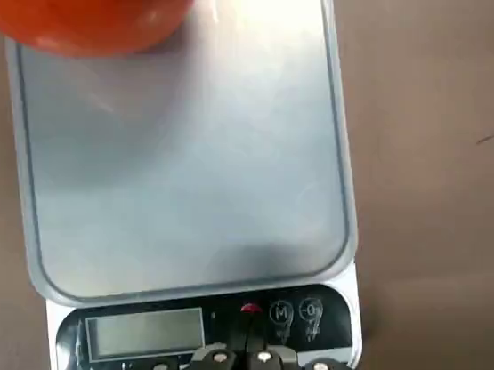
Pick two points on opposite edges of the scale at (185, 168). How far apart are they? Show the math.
Actual size: about 14.1 cm
Edges: (22, 209), (350, 175)
Size in the image = sqrt((350 - 22)^2 + (209 - 175)^2) = 330 px
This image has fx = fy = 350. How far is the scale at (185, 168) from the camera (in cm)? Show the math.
Distance from the camera = focal length * actual size / size in the image = 350 * 14.1 / 330 = 15.0 cm
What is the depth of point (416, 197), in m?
0.193
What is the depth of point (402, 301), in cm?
19.1
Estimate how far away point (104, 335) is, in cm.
16.1
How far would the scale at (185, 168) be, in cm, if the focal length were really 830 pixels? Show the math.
Distance from the camera = focal length * actual size / size in the image = 830 * 14.1 / 330 = 35.5 cm
